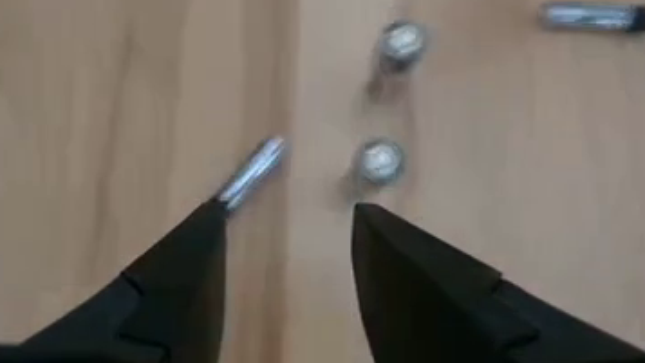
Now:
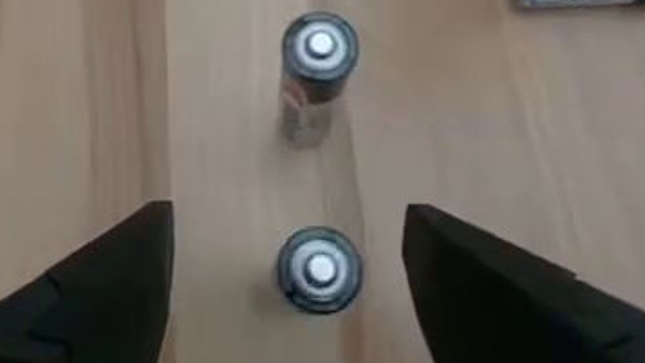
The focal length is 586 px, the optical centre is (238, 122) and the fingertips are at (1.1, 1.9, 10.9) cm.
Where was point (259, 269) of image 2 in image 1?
[344, 168]
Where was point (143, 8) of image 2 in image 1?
out of view
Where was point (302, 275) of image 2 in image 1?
[374, 160]
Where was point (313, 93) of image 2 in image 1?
[394, 67]
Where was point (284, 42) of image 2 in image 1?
[381, 35]
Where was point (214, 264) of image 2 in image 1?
[317, 169]
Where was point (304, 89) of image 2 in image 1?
[389, 65]
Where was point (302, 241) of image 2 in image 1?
[371, 145]
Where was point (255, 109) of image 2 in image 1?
[353, 73]
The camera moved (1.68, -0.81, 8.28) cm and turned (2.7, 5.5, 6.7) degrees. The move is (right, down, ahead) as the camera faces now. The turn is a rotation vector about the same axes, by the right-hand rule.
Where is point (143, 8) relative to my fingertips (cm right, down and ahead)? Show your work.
Match in image 1: out of view, so can't triangulate
Depth ≈ 16.0 cm
Right of the camera = (x − centre x) × depth ÷ focal length = (143 − 238) × 16.0 ÷ 586 = -2.6 cm
Down from the camera = (y − centre y) × depth ÷ focal length = (8 − 122) × 16.0 ÷ 586 = -3.1 cm
Offset = (right, down, depth) − fingertips = (-2.6, -3.1, 16.0) − (1.1, 1.9, 10.9) = (-3.7, -5.0, 5.1) cm
Between the fingers? no
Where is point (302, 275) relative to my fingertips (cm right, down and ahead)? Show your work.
Match in image 1: (374, 160)
Lens distortion: small
With the camera's turn undone = (374, 160) rotated by (-2.7, -5.5, -6.7) degrees = (321, 174)
Parallax in y = 174 − 275 = -101 px
Pixels from centre = 174 − 122 = 52 px
Depth = (focal length × move down − pixels from centre × move ahead) ÷ parallax = (586 × (-0.81) − 52 × 8.28) ÷ (-101) = (-474.66 − 430.56) ÷ (-101) = -905.22 ÷ (-101) = 9.0 cm
Right of the camera = (x − centre x) × depth ÷ focal length = (302 − 238) × 9.0 ÷ 586 = 1.0 cm
Down from the camera = (y − centre y) × depth ÷ focal length = (275 − 122) × 9.0 ÷ 586 = 2.3 cm
Offset = (right, down, depth) − fingertips = (1.0, 2.3, 9.0) − (1.1, 1.9, 10.9) = (-0.1, 0.4, -1.9) cm
Between the fingers? yes
